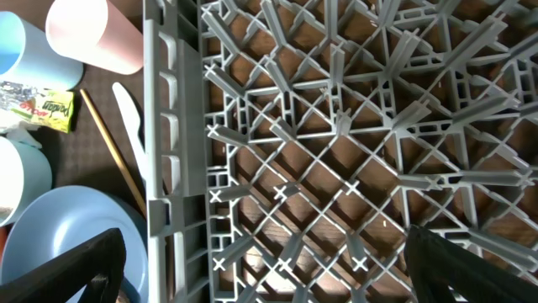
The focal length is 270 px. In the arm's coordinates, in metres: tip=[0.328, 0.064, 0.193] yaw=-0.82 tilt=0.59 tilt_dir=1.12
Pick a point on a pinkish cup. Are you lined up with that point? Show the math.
Pinkish cup: pixel (94, 37)
Where the gripper would land: (310, 206)
Offset right in the image: about -0.220 m
Offset up in the image: about 0.175 m
Image right, in the arm's axes = (cos(yaw), sin(yaw)) = (cos(-0.82), sin(-0.82)) = (0.682, -0.731)
Image up, in the arm's axes = (-sin(yaw), cos(yaw)) = (0.731, 0.682)
Move = offset right * image right + offset up * image up = -0.220 * (0.682, -0.731) + 0.175 * (0.731, 0.682) = (-0.022, 0.280) m
New position = tip + move = (0.328, 0.064) + (-0.022, 0.280) = (0.306, 0.344) m
Length of the move = sqrt((-0.022)^2 + 0.280^2) = 0.281 m
Lined up (within 0.02 m)? 0.281 >= 0.02, so no
